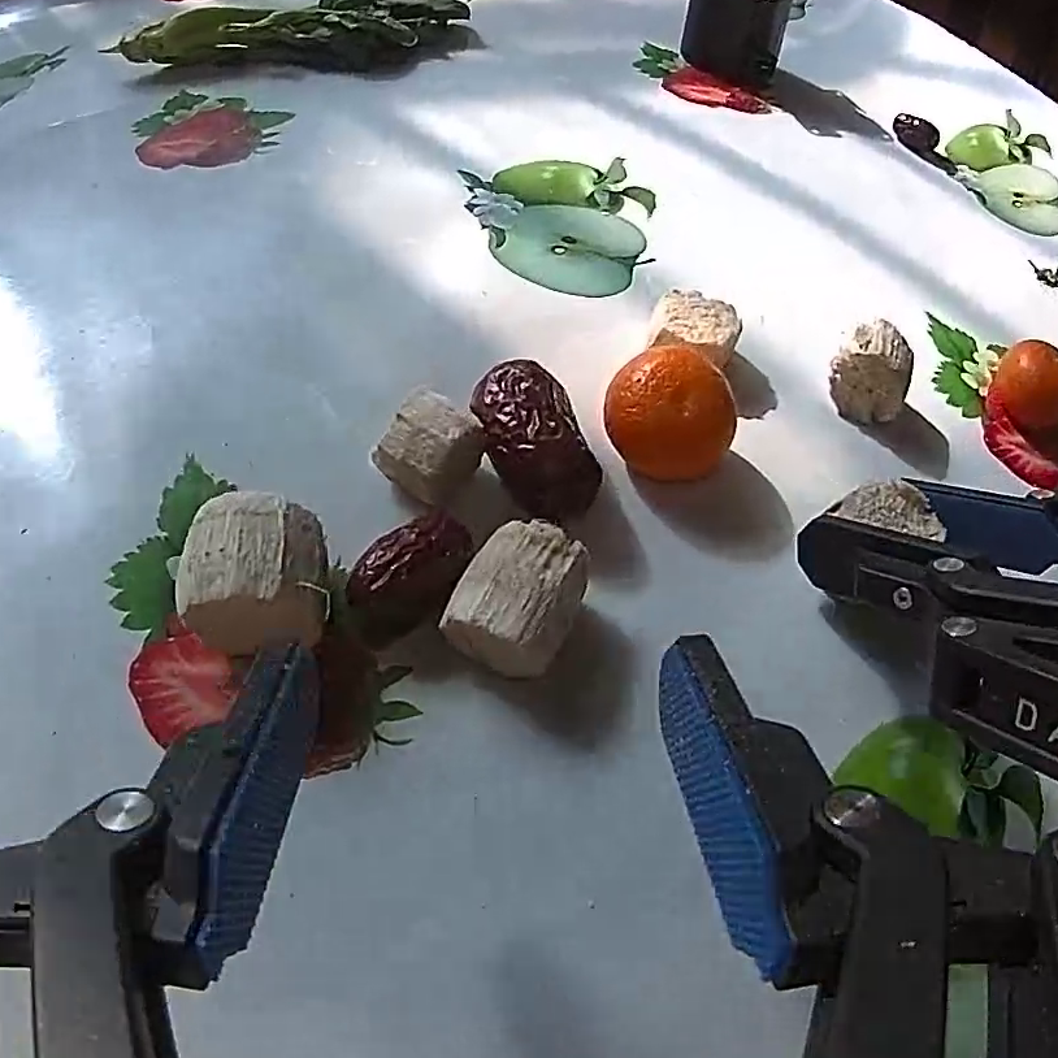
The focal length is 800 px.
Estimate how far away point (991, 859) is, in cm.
6.4
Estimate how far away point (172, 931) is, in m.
0.06
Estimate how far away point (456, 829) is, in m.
0.16
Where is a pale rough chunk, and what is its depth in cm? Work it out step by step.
Location: (510, 614)
Edges: (481, 664), (560, 529)
Size in the image = √((560 − 481)² + (664 − 529)²) = 156 px
Physical size ≈ 3.5 cm
Distance from the camera = focal length × physical size / size in the image = 800 × 3.5 / 156 = 17.9 cm
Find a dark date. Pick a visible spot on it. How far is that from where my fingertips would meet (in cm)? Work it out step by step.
Where the fingertips would meet: at (487, 651), depth ≈ 13.1 cm
Dark date: at (540, 450), depth ≈ 19.7 cm
Ahead = object depth − fingertip depth = 19.7 − 13.1 = 6.6 cm
Right of the fingertips ≈ 1.3 cm
Down from the fingertips ≈ -3.3 cm
Straight-line distance = √(ahead² + right² + down²) = √(6.6² + 1.3² + (-3.3)²) = 7.5 cm
